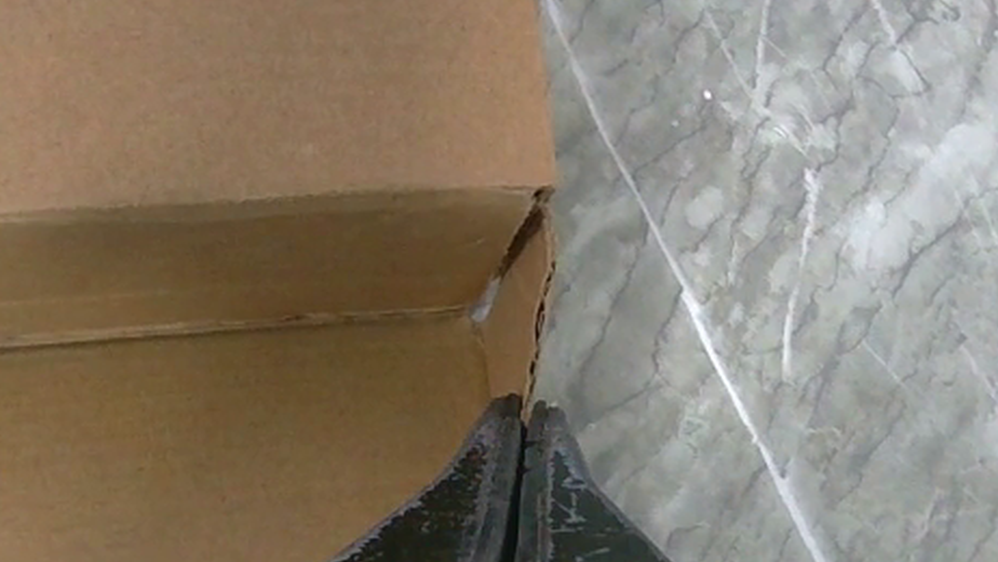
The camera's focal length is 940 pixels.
Compute the distance between the fingertips and the box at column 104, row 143. approximately 7.4 cm
